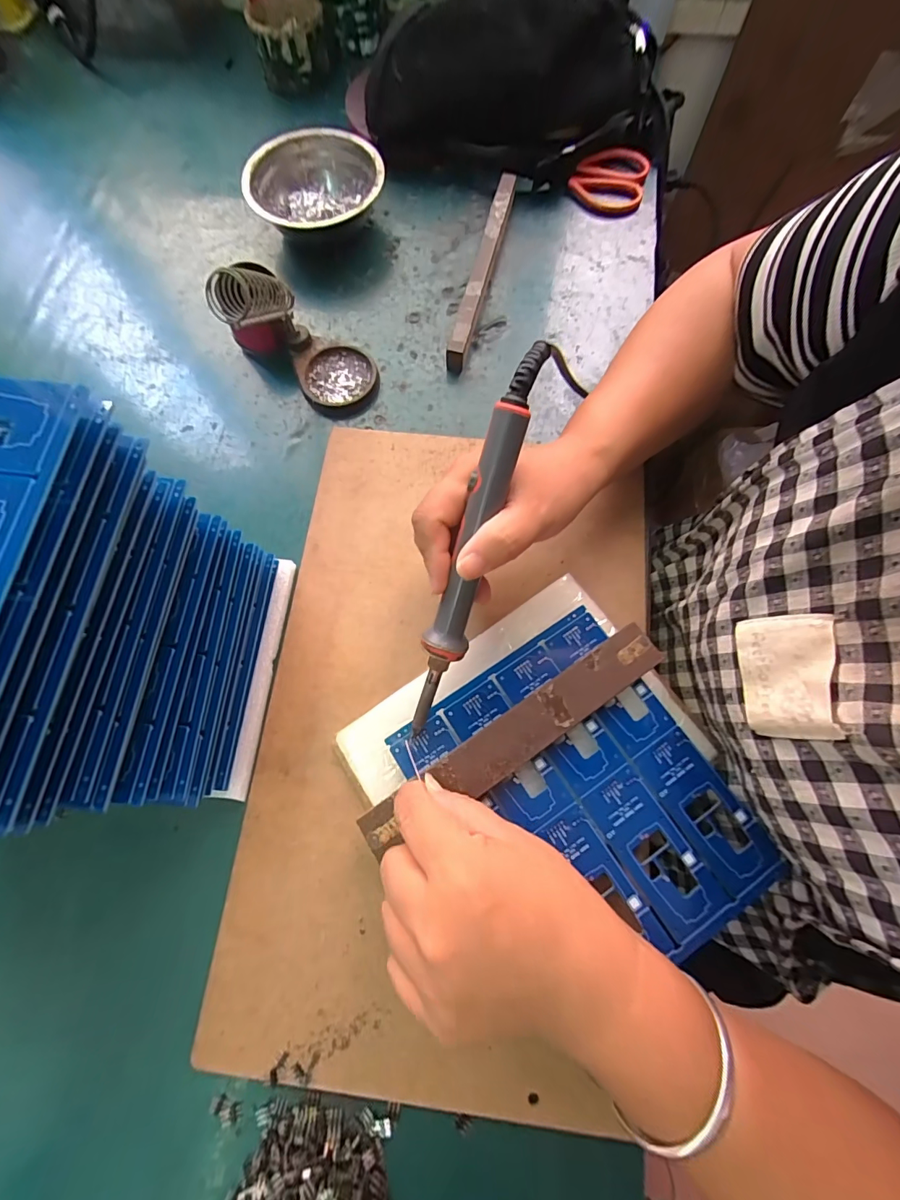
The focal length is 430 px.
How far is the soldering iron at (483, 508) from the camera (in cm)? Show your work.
Opposite edges: (576, 380), (411, 733)
Physical span across the line of sight ≈ 21.1 cm
Span in pixels = √((576 - 411)² + (733 - 380)²) = 390 px
Depth = focal length · physical span / span in pixels = 430 · 21.1 / 390 = 23.3 cm
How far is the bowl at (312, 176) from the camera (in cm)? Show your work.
Opposite edges: (240, 182), (385, 182)
Physical span across the line of sight ≈ 13.8 cm
Span in pixels = 385 - 240 = 145 px
Depth = focal length · physical span / span in pixels = 430 · 13.8 / 145 = 40.9 cm
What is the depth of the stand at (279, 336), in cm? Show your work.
Opposite edges: (211, 272), (367, 406)
Physical span across the line of sight ≈ 16.3 cm
Span in pixels = √((367 - 211)² + (406 - 272)²) = 206 px
Depth = focal length · physical span / span in pixels = 430 · 16.3 / 206 = 34.0 cm
